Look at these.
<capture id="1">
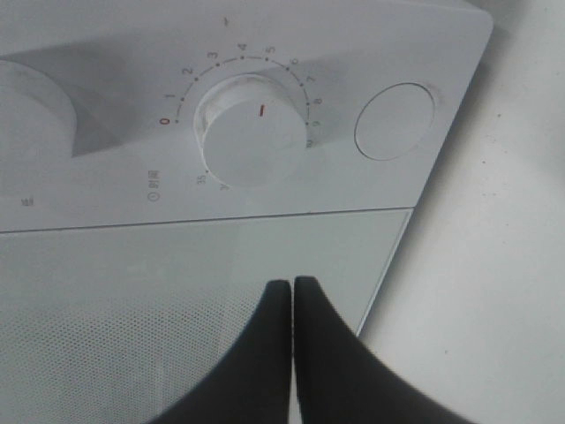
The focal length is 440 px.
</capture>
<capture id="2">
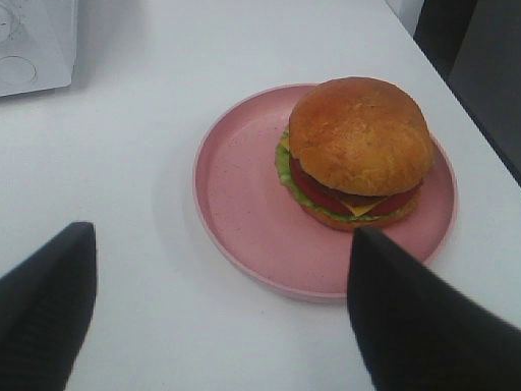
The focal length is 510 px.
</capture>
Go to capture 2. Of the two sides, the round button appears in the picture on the left.
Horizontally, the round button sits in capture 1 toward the right.
